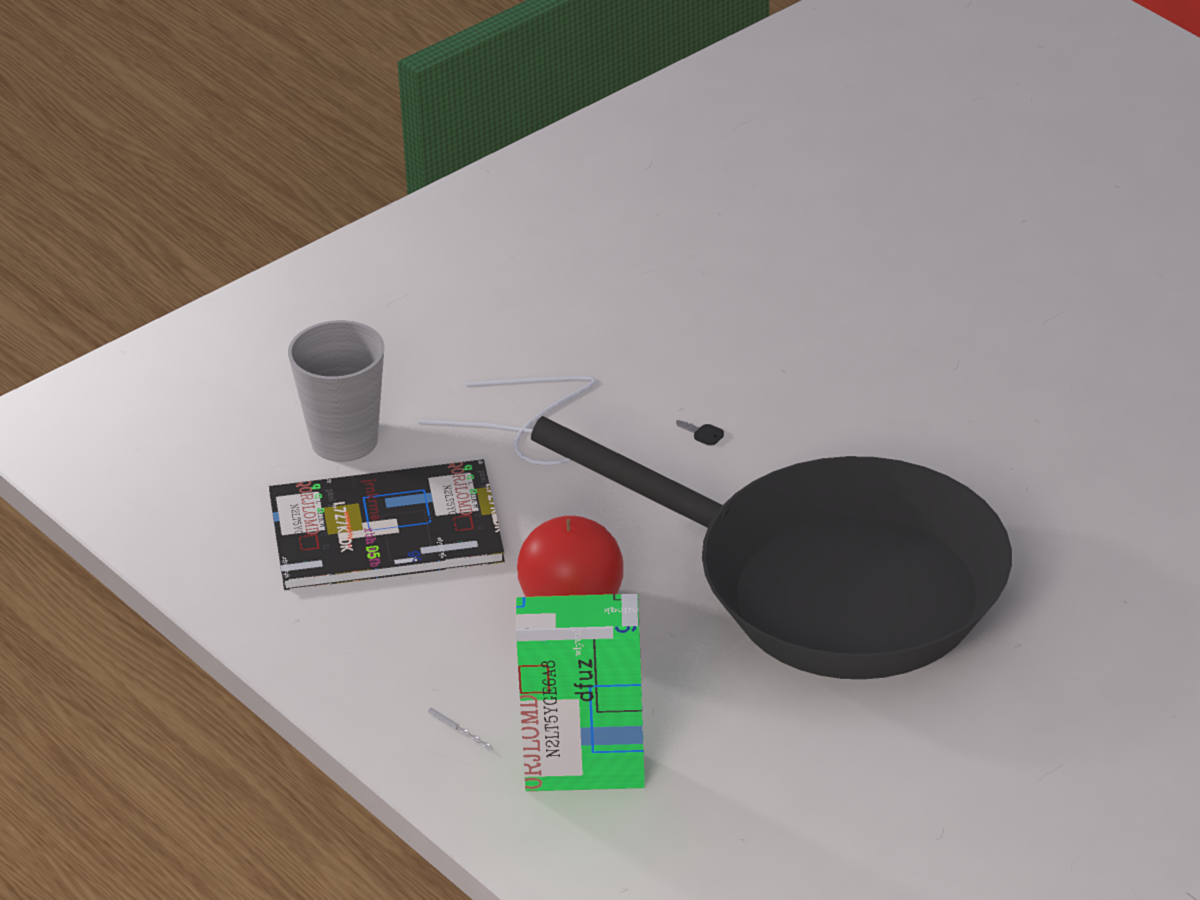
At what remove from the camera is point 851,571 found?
10.462 feet

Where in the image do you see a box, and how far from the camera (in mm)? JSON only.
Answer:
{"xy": [580, 692], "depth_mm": 2949}

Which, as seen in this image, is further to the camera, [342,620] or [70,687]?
[70,687]

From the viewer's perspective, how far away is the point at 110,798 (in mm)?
4357

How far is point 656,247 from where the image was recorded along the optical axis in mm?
3542

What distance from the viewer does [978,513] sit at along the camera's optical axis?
3187mm

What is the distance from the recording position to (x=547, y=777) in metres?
3.001

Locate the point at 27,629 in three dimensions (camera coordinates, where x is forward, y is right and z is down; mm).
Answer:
(4576, -645, 202)

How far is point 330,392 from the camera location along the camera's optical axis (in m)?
3.265

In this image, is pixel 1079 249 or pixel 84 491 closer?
pixel 84 491

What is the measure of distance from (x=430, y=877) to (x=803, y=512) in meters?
1.140

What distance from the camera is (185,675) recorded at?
4.507 m

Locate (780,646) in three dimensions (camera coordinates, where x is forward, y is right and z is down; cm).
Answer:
(307.4, 13.7, 14.9)

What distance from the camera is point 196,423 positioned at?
11.052 feet

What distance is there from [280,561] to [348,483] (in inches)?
4.23

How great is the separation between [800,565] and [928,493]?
119mm

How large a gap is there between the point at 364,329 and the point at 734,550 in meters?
0.366

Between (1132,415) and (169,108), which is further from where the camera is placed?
(169,108)
